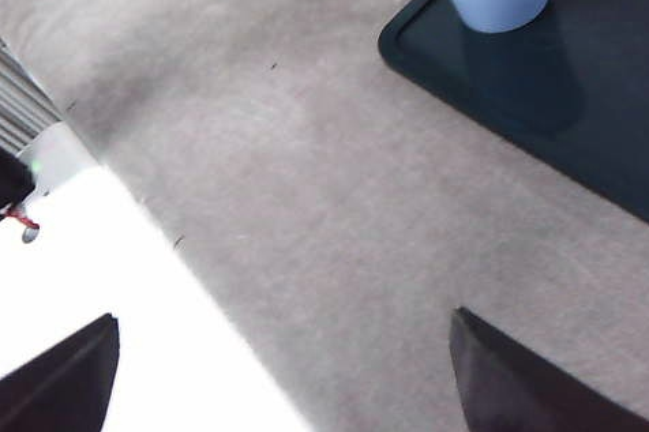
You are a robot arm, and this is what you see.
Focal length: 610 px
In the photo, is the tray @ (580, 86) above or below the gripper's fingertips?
above
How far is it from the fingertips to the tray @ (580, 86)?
11.7 in
